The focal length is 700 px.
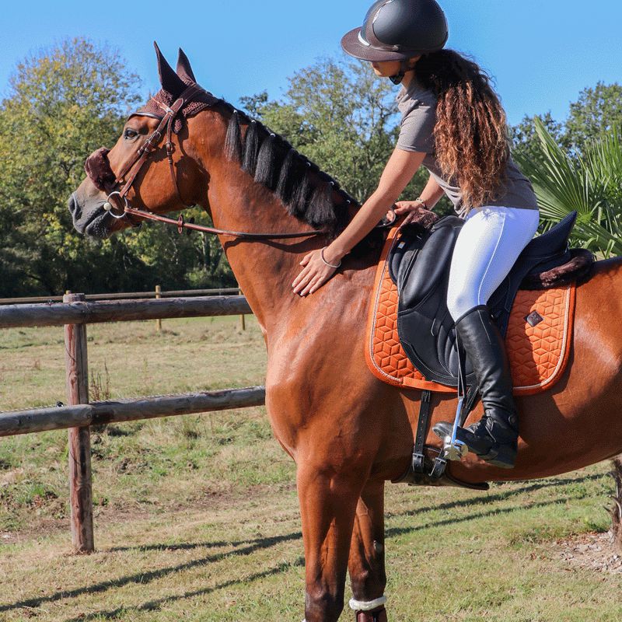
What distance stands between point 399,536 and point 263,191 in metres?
3.30

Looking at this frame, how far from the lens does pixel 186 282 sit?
4294 cm

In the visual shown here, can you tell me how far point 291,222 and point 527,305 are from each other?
42.6 inches

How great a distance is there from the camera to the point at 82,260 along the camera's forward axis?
121ft

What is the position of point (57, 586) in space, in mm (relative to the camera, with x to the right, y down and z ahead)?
(-1624, 1764, 4480)

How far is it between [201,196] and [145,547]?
3.02m

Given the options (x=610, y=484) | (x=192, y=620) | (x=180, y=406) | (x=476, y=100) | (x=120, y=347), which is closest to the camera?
(x=476, y=100)

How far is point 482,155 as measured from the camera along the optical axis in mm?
2725

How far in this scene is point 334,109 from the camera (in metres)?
40.8

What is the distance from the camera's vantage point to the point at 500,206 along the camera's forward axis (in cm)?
281

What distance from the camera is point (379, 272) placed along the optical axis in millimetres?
2910

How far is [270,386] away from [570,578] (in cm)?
276

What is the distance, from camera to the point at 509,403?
8.50 feet

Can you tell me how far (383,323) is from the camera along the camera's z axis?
280 centimetres

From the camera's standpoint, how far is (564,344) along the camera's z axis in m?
2.61

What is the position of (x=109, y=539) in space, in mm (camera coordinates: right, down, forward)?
(-1551, 1754, 5383)

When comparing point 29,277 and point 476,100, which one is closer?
point 476,100

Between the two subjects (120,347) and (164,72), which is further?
(120,347)

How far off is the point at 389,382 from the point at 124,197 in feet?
5.07

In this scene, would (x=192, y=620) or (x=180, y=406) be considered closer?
(x=192, y=620)

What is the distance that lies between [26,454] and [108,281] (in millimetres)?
33035

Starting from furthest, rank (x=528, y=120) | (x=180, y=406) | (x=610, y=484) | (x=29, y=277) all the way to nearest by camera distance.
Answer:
1. (x=528, y=120)
2. (x=29, y=277)
3. (x=610, y=484)
4. (x=180, y=406)

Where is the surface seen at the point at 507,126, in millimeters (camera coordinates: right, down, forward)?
(787, -740, 2807)
